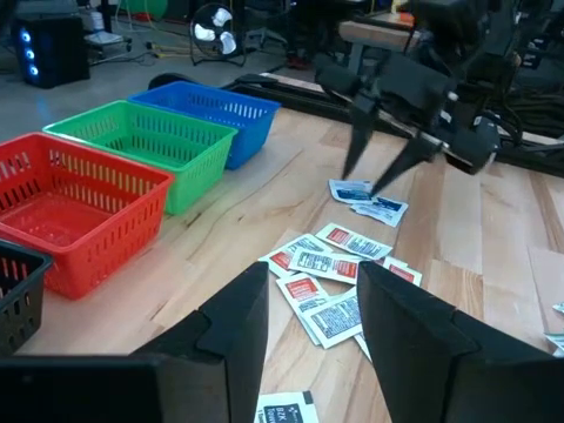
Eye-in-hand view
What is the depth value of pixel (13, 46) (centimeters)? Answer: 318.0 centimeters
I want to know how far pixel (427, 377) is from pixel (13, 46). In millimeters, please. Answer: 4115 millimeters
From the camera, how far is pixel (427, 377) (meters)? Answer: 0.067 meters
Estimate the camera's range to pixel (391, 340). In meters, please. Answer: 0.082 meters
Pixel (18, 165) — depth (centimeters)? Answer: 32.6 centimeters
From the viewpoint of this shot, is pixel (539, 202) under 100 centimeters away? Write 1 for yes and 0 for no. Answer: 1
